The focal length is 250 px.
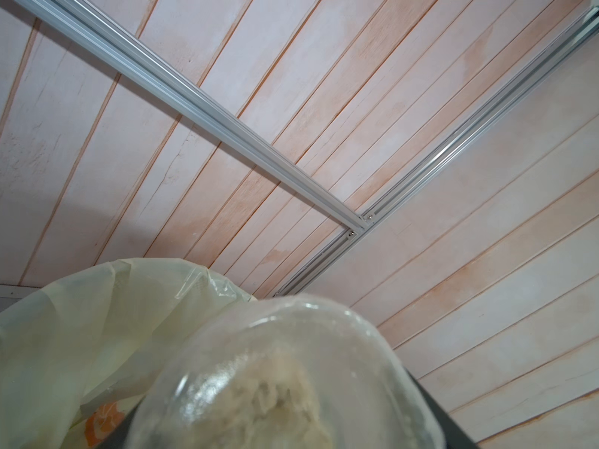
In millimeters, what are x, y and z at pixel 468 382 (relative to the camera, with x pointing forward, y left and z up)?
(490, -323, -285)

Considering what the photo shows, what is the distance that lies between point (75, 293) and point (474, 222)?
654 mm

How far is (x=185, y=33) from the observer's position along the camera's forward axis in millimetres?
284

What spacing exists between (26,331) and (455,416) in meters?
0.640

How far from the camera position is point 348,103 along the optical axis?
0.437 metres

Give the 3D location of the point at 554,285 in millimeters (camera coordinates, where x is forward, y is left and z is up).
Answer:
(462, -451, -102)

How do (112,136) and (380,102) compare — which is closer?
(112,136)

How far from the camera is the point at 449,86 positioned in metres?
0.503

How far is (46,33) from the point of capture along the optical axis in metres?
0.229

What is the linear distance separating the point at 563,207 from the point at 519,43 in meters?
0.300

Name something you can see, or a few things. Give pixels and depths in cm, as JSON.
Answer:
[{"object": "yellowish bag", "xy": [53, 330], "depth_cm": 14.3}]

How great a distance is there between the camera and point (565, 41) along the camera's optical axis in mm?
525

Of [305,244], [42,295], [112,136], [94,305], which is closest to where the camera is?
[42,295]

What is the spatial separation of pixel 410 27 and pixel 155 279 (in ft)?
1.556

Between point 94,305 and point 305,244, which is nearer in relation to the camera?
point 94,305

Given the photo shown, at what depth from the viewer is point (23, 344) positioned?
0.420 ft

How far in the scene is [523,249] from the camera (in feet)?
1.634

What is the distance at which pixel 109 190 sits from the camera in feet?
1.161
